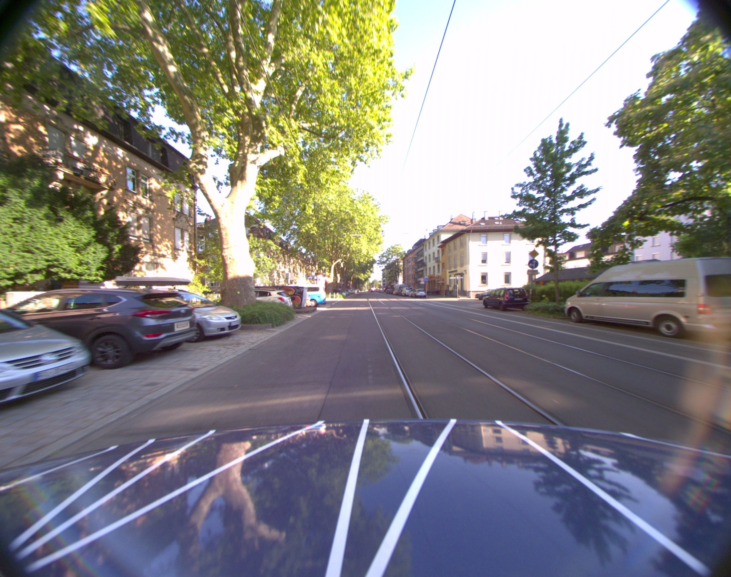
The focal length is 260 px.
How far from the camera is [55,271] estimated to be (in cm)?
1106

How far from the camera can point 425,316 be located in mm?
14803

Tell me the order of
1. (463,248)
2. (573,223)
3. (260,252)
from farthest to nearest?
1. (463,248)
2. (260,252)
3. (573,223)

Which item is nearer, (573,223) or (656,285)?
(656,285)

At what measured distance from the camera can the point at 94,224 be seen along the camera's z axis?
480 inches

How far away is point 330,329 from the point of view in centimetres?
1089

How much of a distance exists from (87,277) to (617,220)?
2735cm

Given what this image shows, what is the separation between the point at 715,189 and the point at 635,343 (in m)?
13.8

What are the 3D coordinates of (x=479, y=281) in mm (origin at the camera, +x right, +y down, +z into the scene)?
(16482, -1411, 37621)

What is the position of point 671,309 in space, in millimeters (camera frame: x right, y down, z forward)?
(9229, 539, 7766)

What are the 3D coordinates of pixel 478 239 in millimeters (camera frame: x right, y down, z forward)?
(16303, -7506, 37527)

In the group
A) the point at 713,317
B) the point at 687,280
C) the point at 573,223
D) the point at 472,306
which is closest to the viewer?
the point at 713,317

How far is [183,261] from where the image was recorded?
24.4 metres

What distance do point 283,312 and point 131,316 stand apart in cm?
630

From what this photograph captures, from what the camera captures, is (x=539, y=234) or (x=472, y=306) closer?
(x=539, y=234)

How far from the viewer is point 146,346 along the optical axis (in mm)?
5311

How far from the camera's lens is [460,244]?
4042 centimetres

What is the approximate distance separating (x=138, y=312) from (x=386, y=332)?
7.10 m

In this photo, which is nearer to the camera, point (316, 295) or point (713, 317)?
point (713, 317)

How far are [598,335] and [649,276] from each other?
255cm

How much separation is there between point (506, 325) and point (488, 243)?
30.2m

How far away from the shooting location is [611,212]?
13.6 metres

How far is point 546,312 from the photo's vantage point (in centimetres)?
1373
